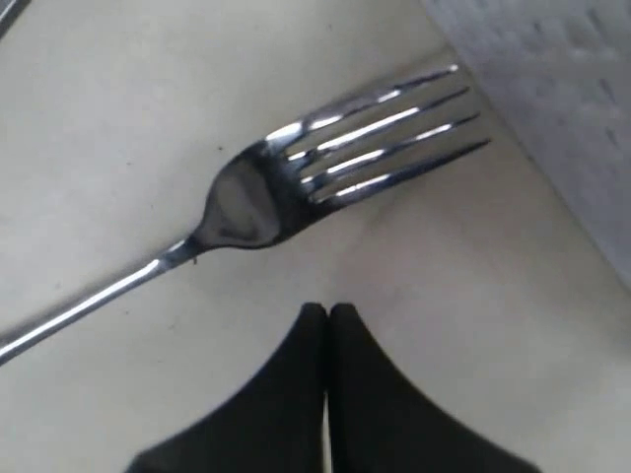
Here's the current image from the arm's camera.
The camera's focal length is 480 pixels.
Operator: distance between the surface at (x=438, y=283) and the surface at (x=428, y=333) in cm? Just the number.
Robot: 1.6
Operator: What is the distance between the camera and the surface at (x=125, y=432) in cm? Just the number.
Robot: 14.5
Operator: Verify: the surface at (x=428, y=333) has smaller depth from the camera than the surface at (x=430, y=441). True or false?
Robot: False
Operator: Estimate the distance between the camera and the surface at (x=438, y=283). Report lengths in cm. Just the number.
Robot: 13.2
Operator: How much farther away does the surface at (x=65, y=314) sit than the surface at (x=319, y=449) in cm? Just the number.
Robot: 7.4
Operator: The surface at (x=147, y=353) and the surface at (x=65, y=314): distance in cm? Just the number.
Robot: 2.4
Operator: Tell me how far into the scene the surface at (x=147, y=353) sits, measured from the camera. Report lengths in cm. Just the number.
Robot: 13.7
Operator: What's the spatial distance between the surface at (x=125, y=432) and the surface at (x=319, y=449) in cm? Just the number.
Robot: 10.8
